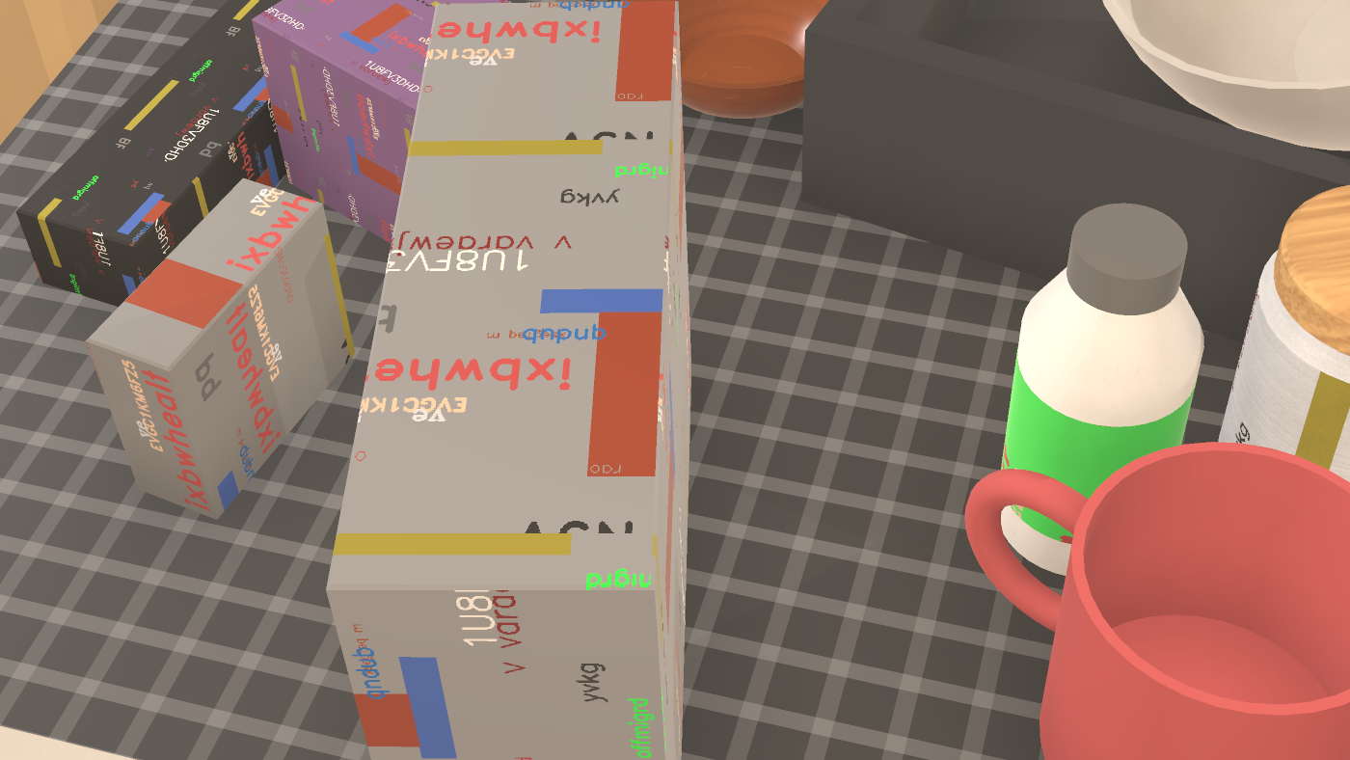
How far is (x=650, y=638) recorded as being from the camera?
402 millimetres

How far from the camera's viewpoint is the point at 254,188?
0.602 meters

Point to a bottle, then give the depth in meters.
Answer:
[1100,366], 0.514 meters

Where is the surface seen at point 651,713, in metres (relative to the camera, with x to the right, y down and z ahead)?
(-0.005, 0.073, 0.421)

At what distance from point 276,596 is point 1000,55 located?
1.158 ft

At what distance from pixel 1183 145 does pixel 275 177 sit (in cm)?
32.4

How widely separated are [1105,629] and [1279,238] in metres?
0.191

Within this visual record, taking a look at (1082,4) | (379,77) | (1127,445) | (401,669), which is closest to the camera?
(401,669)

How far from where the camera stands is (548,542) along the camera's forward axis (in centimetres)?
39.8

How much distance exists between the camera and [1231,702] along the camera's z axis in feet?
1.479

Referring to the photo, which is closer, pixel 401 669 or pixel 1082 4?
pixel 401 669

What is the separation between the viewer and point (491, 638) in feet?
1.322

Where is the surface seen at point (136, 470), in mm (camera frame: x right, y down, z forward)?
(-168, 28, 599)

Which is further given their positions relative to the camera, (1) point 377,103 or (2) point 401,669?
(1) point 377,103

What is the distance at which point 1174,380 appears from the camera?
0.517 m

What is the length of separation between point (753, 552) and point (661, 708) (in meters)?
0.166

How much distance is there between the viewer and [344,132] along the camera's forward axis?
658 mm

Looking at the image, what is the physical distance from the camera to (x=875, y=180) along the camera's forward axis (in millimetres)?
669
